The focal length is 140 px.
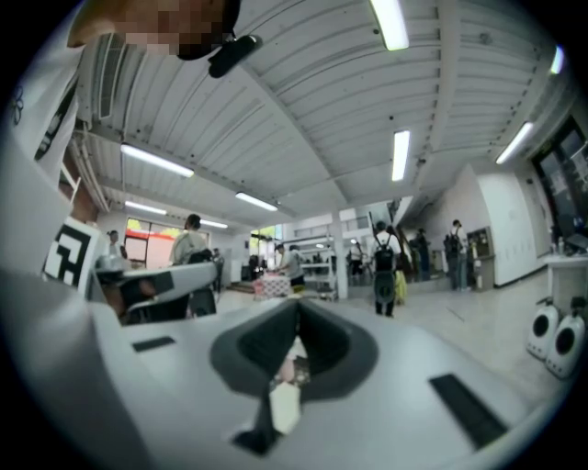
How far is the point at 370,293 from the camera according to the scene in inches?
125.71

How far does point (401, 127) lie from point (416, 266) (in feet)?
15.083

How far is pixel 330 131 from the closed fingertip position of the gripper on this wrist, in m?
2.207

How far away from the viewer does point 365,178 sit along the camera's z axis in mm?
2845

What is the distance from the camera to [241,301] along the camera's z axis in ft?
11.331

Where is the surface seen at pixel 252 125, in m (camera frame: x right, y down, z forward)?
(-0.624, -1.415, 1.523)

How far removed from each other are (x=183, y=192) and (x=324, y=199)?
3.820 meters

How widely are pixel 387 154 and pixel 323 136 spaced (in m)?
1.252

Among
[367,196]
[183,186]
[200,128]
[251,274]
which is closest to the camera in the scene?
[200,128]

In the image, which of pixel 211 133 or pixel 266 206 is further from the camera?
pixel 266 206

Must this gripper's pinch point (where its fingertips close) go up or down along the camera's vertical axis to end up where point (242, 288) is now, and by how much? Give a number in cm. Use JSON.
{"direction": "down", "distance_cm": 212.3}

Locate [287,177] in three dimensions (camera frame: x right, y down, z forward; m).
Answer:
(-0.247, -1.126, 2.779)

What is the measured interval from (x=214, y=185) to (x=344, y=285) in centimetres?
391.1

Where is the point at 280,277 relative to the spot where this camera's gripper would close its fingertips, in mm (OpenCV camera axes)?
(-371, 919, 2659)

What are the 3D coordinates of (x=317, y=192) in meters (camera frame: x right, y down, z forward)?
(0.475, -0.994, 3.433)

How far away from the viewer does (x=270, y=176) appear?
271.9 centimetres

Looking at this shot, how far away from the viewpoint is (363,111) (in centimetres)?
132.7

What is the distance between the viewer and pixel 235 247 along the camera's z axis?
5.966 meters

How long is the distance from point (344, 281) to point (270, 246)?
367.1cm

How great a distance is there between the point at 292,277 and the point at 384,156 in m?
2.977

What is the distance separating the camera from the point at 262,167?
2.415 m

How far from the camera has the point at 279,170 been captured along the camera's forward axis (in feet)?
8.325

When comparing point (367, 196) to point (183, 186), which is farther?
point (367, 196)

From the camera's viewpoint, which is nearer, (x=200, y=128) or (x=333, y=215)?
(x=200, y=128)

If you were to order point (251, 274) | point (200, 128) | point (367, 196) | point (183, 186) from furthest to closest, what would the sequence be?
point (251, 274) → point (367, 196) → point (183, 186) → point (200, 128)

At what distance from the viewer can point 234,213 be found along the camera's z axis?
4436mm

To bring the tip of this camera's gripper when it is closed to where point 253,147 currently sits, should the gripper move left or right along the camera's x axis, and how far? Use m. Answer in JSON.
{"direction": "left", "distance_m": 0.713}
